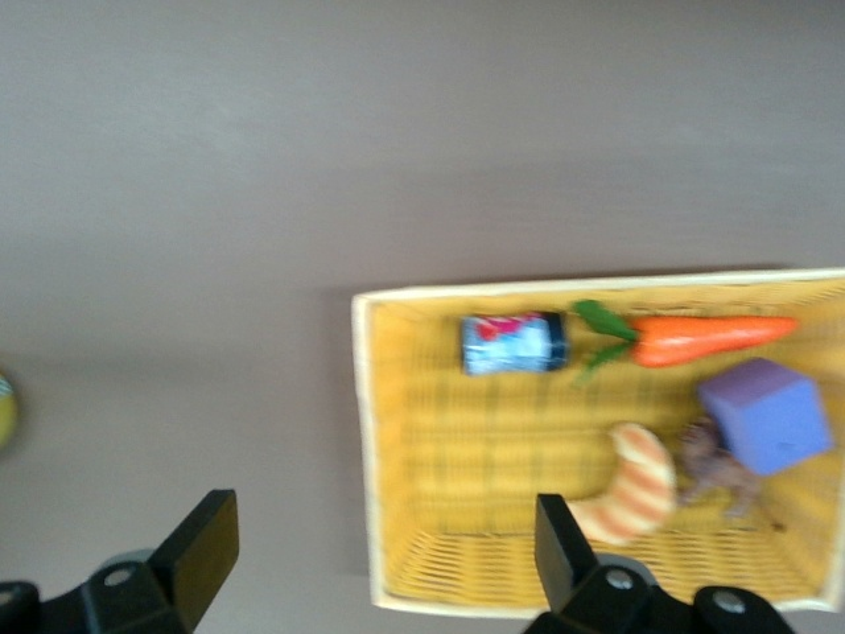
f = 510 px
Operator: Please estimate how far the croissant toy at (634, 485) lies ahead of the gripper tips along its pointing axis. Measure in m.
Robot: 0.260 metres
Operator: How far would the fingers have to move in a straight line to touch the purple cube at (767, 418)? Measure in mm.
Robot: 351 millimetres
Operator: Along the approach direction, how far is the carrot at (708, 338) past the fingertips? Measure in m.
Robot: 0.238 metres
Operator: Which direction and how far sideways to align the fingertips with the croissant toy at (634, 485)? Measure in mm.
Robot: 193 millimetres right
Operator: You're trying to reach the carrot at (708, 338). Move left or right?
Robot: right
